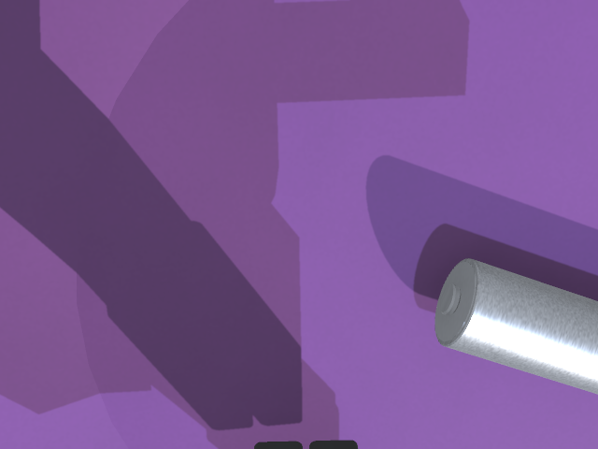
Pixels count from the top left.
What's the range from the camera to the battery at <571, 340>?
=> Close to 94 millimetres.
How far does pixel <592, 117> lie from the point of view of this shot?
=> Somewhere near 99 millimetres.
What's the straight distance from the battery at <571, 340> over to the plate at <288, 215>?
=> 47 millimetres or so.
How far away from the viewer does the plate at <288, 215> sit?
=> Approximately 101 millimetres.
Range to pixel <337, 198>?
=> Somewhere near 101 millimetres.
Estimate how far from the lens pixel <384, 111> is.
=> Maybe 97 millimetres.
How far does the camera sit from pixel <430, 281>?
=> Roughly 105 millimetres from the viewpoint.
